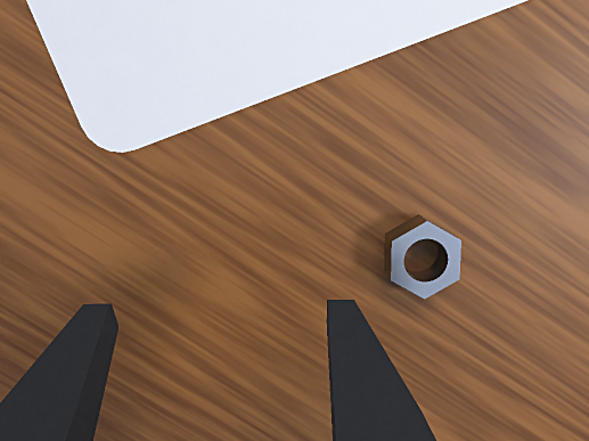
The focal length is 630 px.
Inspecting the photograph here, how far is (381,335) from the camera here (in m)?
0.19

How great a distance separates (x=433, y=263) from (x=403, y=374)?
0.04m

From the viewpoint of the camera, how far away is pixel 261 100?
6.82 inches

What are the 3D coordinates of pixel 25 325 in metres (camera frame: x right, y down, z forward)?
(-0.078, 0.030, 0.183)

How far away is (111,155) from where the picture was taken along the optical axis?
0.17 metres

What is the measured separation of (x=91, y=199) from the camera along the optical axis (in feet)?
0.58

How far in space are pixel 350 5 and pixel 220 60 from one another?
0.125 ft

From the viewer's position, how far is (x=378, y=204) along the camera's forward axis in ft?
0.59

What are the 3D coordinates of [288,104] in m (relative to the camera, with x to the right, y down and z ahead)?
(-0.002, -0.032, 0.174)

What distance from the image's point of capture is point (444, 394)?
19.4 centimetres

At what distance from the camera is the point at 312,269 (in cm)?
18.4

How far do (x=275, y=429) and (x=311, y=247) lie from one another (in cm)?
5.8

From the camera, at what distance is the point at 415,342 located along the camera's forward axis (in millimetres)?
190

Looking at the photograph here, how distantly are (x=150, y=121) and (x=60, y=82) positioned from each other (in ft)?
0.09
